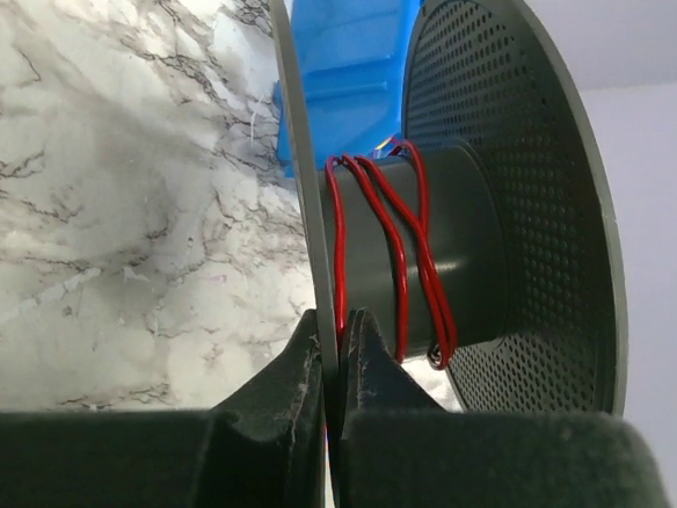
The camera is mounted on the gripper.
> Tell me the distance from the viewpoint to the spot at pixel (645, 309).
28.3in
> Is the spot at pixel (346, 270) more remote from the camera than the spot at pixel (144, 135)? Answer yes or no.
No
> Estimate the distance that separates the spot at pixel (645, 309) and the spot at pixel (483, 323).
27.2in
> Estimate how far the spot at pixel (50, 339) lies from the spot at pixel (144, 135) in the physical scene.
4.8in
